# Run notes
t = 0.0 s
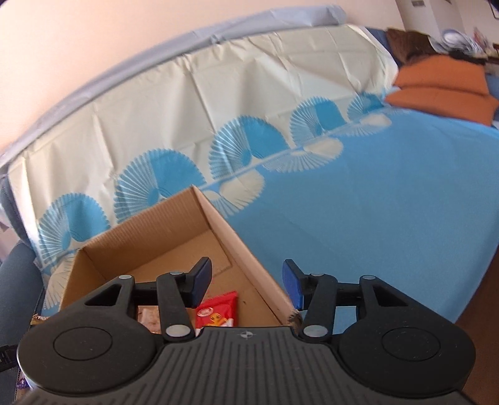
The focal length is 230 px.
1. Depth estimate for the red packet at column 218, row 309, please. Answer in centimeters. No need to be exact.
28
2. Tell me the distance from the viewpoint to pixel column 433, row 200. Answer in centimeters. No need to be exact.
35
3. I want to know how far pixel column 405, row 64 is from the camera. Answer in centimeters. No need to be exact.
76
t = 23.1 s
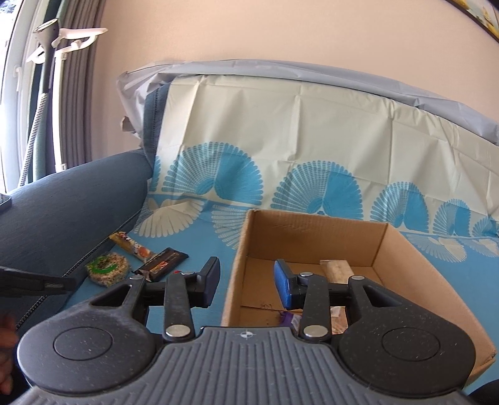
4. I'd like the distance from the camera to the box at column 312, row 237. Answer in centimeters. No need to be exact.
42
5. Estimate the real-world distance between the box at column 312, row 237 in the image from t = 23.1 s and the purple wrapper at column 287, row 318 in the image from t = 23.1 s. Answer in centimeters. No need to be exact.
18
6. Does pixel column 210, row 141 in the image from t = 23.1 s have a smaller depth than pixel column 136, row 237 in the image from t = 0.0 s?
No.
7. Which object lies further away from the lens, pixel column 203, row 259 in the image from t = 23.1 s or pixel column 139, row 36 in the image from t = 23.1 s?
pixel column 139, row 36 in the image from t = 23.1 s
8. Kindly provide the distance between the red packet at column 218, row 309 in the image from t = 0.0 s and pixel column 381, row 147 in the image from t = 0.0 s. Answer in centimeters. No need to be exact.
60
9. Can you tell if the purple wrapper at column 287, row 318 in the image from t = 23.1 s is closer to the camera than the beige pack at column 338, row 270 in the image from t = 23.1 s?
Yes.
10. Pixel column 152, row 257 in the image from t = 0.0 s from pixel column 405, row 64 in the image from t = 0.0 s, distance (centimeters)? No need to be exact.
127
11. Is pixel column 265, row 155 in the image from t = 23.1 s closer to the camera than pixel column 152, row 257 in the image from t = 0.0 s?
No.
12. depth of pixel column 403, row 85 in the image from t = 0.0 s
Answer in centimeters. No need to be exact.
80
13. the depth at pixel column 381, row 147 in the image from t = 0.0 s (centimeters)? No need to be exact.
58
